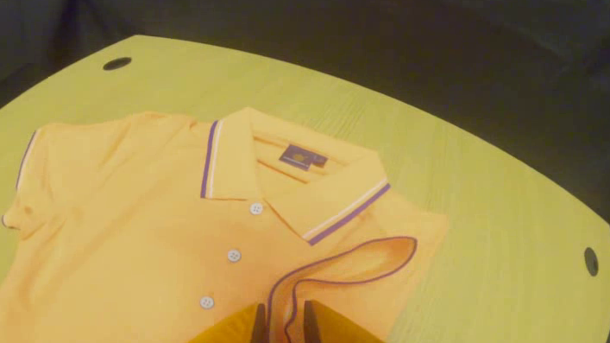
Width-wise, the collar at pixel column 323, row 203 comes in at 15.4 centimeters.
